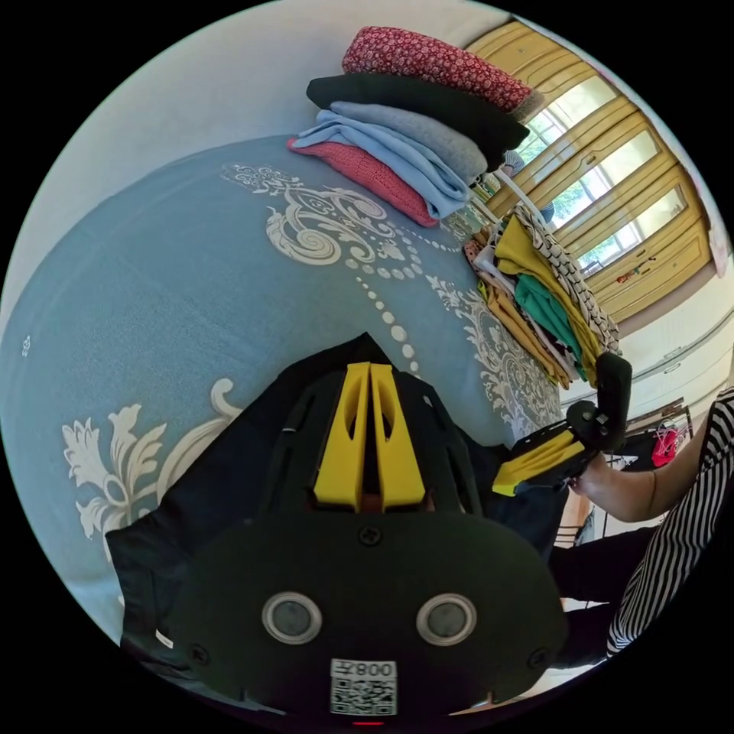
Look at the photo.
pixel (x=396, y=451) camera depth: 2.9 in
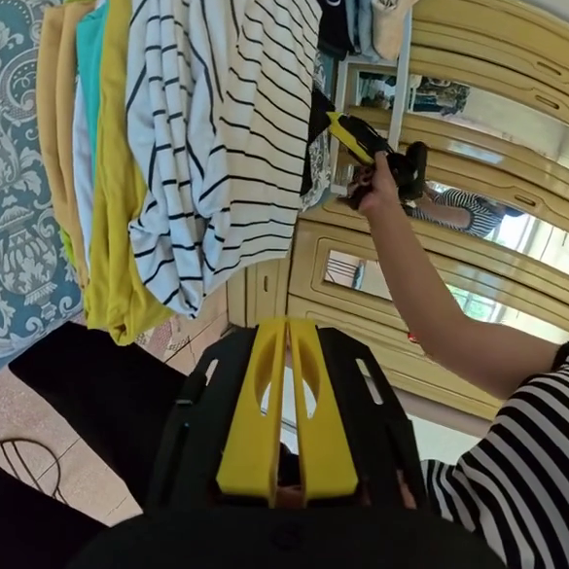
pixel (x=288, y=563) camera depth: 1.3 in
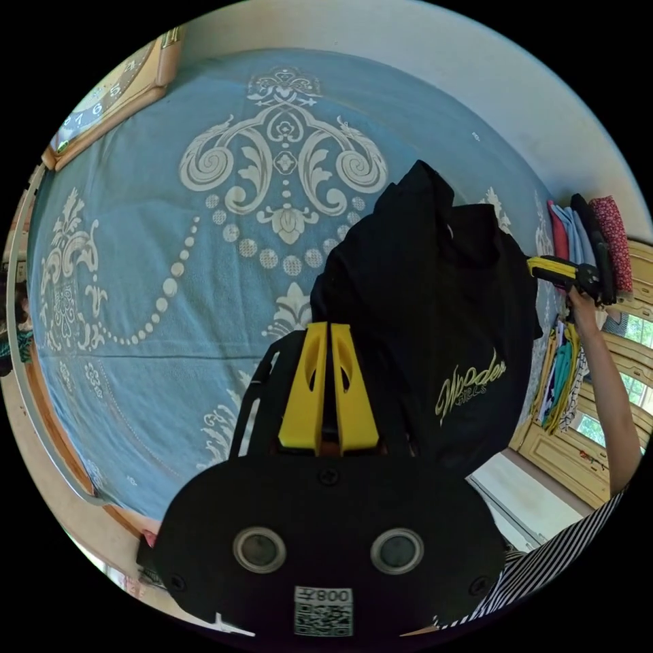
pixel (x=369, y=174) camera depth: 6.8 in
